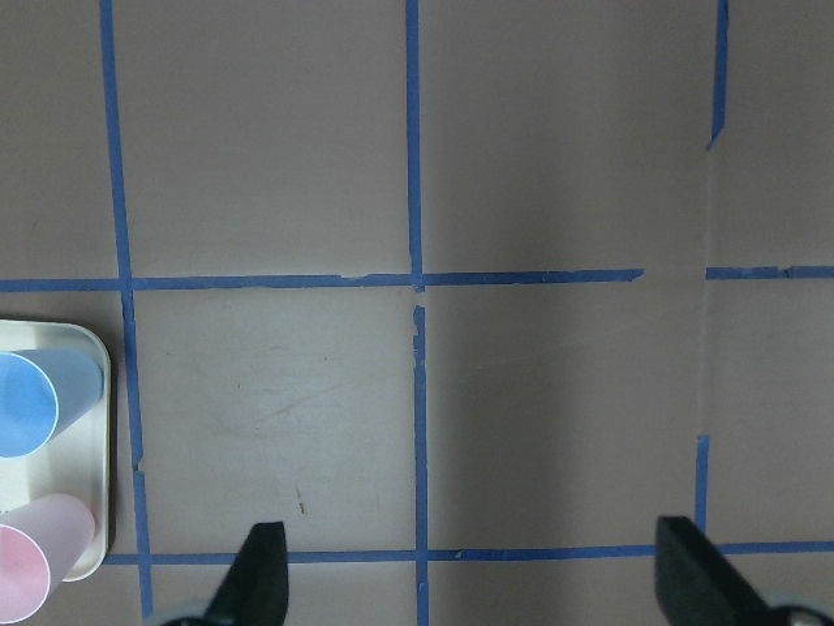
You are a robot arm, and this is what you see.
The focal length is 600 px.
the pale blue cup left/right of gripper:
left
